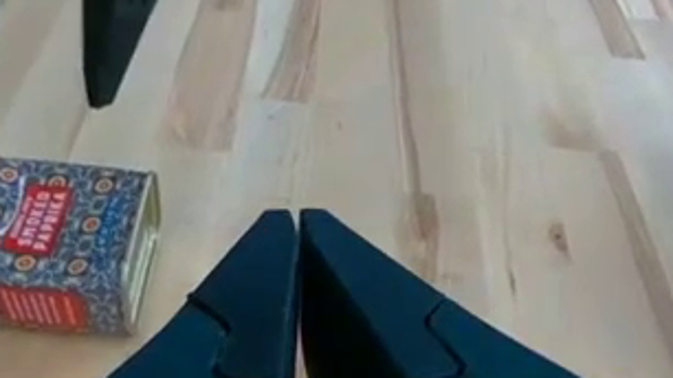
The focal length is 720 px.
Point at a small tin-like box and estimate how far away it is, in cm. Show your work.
Position in the image: (42, 262)
Edge pixels: (38, 329), (55, 162)
Size in pixels = √((55 - 38)² + (329 - 162)²) = 168 px
True size ≈ 7.4 cm
Distance = focal length × true size / size in pixels = 720 × 7.4 / 168 = 31.7 cm
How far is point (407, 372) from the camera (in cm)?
6.1
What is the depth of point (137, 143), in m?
0.40
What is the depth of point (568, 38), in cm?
49.3
